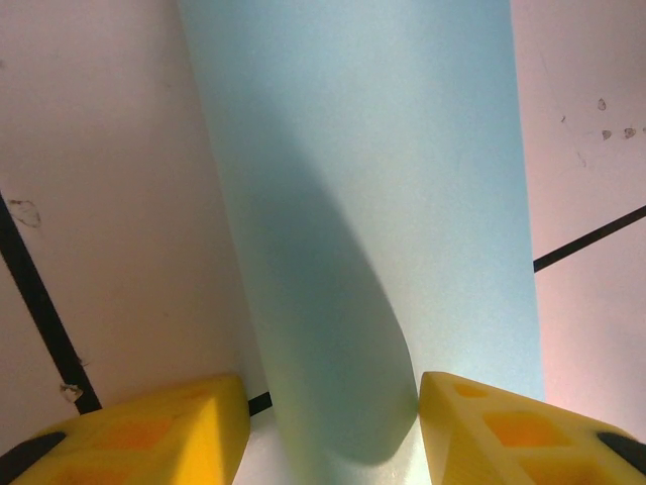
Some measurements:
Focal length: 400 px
Input: How far apart, point to point, are the surface at x=241, y=298 and the surface at x=415, y=440? A rough figure will do. Write numbers in words.
Output: Seven centimetres.
Input: distance camera the surface at x=368, y=130
A rough figure will do. Write numbers in words.
Output: Ten centimetres.
Input: depth from camera for the surface at x=193, y=265
A rough figure will do. Write numbers in words.
Output: Eight centimetres.
Input: Tell me the distance between the camera and the surface at x=444, y=446. A rough figure will do. Write numbers in words.
Output: Eight centimetres.
Input: Checking: how far is the surface at x=415, y=440 from my camera right now? A rough figure will do. Write numbers in words.
Output: Eleven centimetres.
Input: Find the distance between the surface at x=241, y=298 and the camera. A rough figure will do. Write numbers in words.
Output: Nine centimetres.
Input: Estimate the real-world distance between the surface at x=444, y=446 and the surface at x=368, y=130. A rough figure will do. Write numbers in words.
Output: Seven centimetres.
